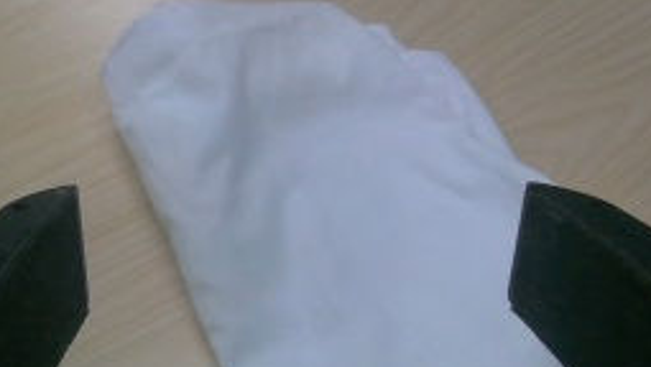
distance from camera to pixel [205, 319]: 21.8 centimetres
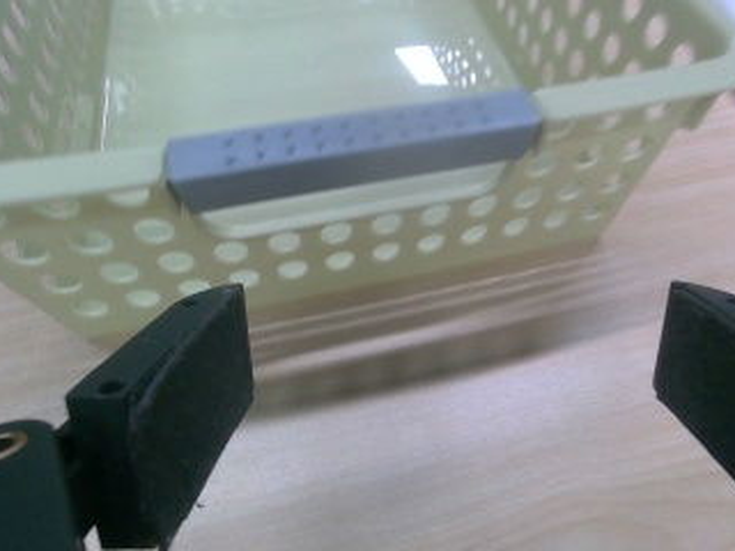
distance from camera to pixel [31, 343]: 17.5 centimetres
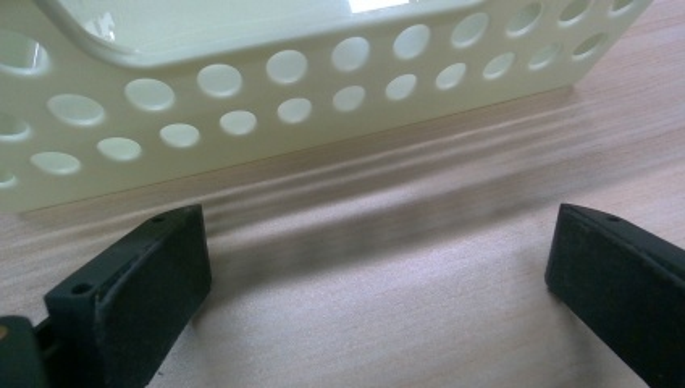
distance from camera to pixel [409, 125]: 12.0 centimetres
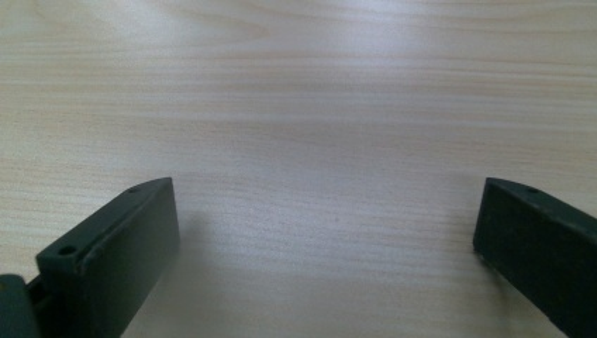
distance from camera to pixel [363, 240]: 9.7 centimetres
